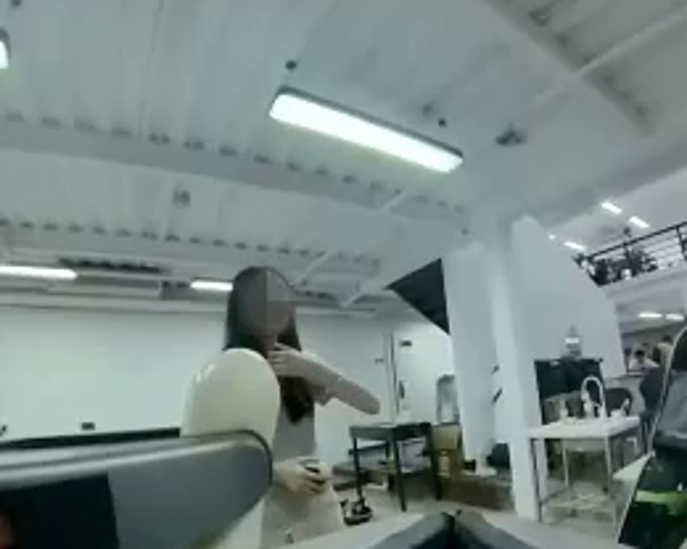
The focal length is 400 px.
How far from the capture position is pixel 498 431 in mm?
3811

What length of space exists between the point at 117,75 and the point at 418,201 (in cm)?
257.2

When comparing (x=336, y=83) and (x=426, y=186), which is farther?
(x=426, y=186)

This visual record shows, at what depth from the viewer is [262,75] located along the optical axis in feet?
7.394

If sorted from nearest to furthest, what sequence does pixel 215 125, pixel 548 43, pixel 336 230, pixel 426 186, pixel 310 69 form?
pixel 548 43, pixel 310 69, pixel 215 125, pixel 426 186, pixel 336 230

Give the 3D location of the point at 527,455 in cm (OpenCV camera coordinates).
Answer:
(146.7, 150.7, 285.1)

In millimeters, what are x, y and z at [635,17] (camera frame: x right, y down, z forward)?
(1457, -1464, 1606)

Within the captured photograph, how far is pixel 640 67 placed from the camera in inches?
75.69

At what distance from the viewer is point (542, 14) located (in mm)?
1735

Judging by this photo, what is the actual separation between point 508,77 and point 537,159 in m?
1.047

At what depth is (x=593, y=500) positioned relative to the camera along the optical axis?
2.285 metres

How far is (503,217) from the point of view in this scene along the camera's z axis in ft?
11.828

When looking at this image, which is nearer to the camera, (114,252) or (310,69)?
(310,69)

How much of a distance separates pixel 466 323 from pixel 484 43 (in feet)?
9.671

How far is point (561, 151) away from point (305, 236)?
273.1cm

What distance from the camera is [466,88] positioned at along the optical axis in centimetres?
230.0

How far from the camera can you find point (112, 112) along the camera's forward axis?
244.4 cm

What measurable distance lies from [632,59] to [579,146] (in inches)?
37.27

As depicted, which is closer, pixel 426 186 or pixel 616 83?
pixel 616 83

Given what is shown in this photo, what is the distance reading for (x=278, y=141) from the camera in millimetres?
2861

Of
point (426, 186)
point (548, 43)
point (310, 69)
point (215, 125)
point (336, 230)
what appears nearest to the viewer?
point (548, 43)

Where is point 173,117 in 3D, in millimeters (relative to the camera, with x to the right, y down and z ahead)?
(-1117, -1003, 2560)

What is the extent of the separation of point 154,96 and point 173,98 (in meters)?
0.110
